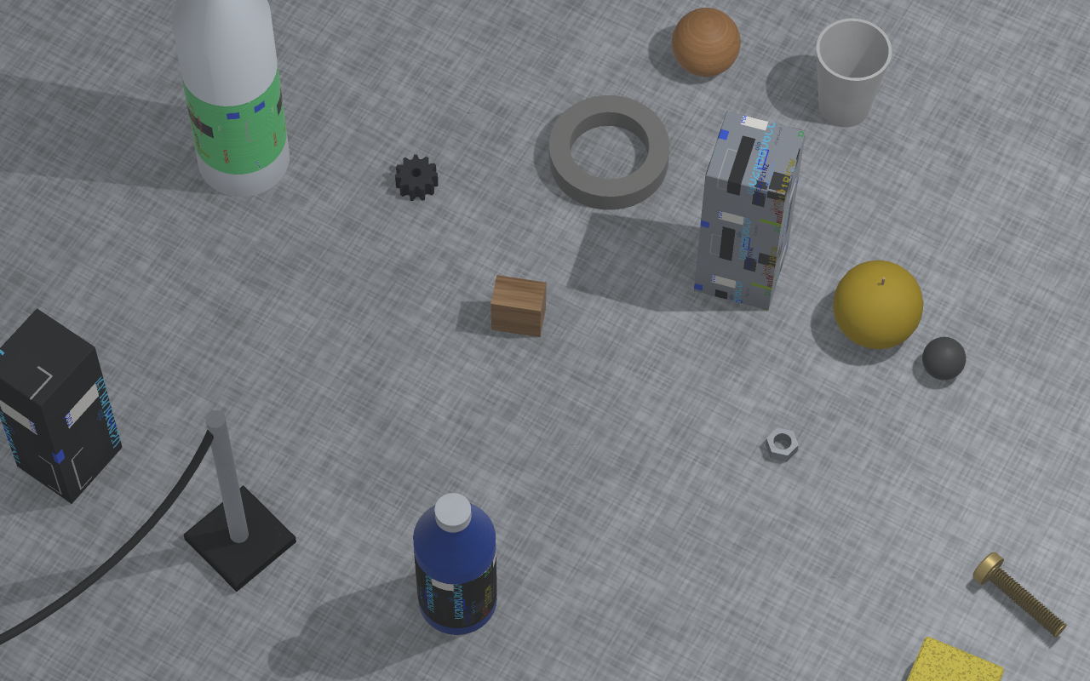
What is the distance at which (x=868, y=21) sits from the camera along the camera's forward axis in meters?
2.721

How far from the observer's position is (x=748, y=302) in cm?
267.6

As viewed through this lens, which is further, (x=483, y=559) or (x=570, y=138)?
(x=570, y=138)

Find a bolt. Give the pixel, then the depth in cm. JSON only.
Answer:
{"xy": [1017, 592], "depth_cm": 251.9}

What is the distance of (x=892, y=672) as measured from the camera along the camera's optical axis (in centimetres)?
250.3

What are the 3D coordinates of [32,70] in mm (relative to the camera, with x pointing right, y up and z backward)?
(-499, 264, -2805)

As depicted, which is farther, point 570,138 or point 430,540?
point 570,138

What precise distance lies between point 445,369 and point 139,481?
297mm

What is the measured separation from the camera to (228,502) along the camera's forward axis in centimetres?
247.2

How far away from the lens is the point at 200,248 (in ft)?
8.882

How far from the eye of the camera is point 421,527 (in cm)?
241.5

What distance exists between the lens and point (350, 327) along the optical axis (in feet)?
8.751

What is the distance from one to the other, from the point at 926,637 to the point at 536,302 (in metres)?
0.463

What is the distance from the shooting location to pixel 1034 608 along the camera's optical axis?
8.236ft

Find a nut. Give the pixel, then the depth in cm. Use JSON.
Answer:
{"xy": [784, 437], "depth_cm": 260.6}

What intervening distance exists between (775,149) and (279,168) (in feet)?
1.635

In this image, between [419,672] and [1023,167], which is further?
[1023,167]

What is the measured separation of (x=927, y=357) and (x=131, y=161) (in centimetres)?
77.9

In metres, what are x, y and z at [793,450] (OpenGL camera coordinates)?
(0.224, -0.099, -2.594)
